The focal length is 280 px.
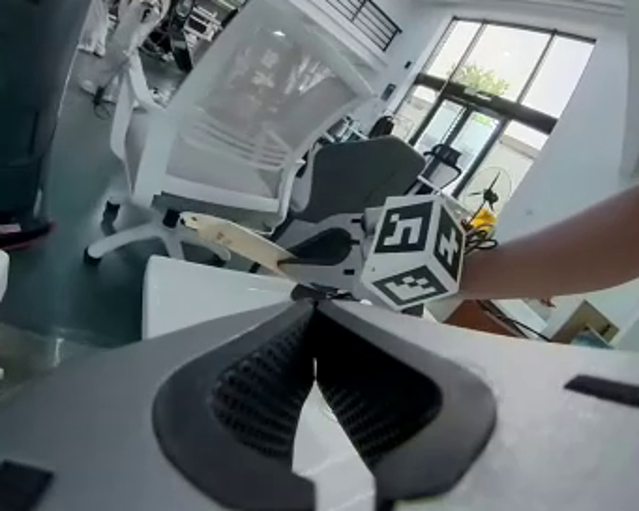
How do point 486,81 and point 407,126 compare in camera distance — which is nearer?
point 486,81

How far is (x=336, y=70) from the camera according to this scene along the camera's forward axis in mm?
551

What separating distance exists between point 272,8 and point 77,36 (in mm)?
615

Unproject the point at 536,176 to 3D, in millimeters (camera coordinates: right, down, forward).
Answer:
(3123, -922, 3402)

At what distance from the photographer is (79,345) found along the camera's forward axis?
0.596 metres

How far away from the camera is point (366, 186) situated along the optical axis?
928 mm

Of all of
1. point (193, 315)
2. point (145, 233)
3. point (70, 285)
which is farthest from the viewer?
point (145, 233)

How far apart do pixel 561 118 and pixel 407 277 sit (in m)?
4.802

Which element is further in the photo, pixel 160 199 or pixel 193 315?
pixel 160 199

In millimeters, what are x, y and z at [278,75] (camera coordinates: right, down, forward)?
(-91, -389, 528)

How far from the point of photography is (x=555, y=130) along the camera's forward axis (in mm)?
3144

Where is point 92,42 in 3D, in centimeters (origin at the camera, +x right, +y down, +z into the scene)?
(-229.7, -193.5, 176.5)

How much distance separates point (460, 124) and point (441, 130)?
39.6cm

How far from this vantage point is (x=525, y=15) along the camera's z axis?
124.51 inches

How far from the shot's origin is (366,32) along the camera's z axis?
5.010 meters

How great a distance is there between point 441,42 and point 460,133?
2345 mm

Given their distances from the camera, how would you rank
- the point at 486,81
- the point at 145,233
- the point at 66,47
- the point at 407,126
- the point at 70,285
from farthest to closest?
1. the point at 407,126
2. the point at 486,81
3. the point at 145,233
4. the point at 70,285
5. the point at 66,47

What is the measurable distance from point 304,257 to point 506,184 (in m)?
4.799

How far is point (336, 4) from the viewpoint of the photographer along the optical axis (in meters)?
4.310

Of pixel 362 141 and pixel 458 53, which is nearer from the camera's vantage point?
pixel 362 141

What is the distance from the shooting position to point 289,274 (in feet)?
1.080

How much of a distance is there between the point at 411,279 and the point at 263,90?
1.778ft

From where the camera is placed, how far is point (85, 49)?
1772mm
